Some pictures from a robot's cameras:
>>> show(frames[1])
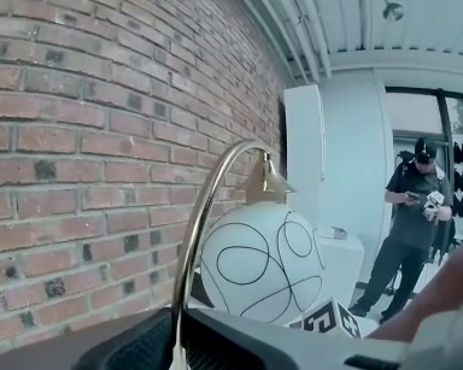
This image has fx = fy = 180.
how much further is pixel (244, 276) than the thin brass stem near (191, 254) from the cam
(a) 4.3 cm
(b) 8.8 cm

a

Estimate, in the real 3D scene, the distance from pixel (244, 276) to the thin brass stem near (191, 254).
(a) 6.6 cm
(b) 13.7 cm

a

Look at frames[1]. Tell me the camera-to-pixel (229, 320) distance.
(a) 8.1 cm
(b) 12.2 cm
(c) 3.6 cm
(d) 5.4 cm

a

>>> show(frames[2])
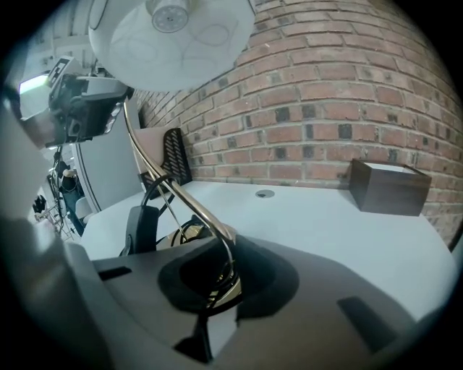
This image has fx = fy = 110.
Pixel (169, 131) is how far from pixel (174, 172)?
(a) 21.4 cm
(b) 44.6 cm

a

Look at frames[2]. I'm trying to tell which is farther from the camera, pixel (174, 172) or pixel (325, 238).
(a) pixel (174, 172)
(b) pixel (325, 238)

a

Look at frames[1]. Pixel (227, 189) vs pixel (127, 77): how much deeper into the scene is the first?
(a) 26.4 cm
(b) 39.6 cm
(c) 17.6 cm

b

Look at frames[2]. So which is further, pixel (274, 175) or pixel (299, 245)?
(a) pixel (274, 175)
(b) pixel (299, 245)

a

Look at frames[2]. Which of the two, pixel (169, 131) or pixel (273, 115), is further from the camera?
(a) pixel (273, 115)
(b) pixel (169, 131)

b

